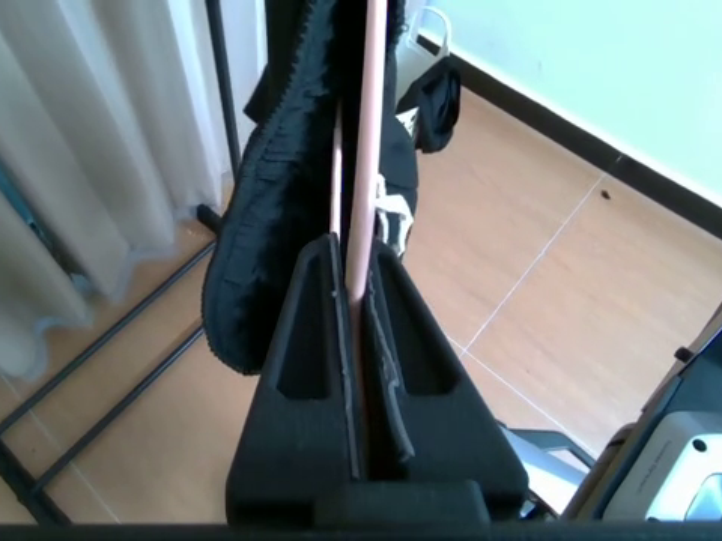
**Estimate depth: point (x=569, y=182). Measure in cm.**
around 162.0 cm

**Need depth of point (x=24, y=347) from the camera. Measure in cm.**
around 107.6 cm

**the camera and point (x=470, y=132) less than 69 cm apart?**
no

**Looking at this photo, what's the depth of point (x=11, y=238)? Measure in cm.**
around 85.8 cm

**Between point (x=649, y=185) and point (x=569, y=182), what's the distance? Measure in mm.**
around 229 mm

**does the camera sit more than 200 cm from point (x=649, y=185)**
no

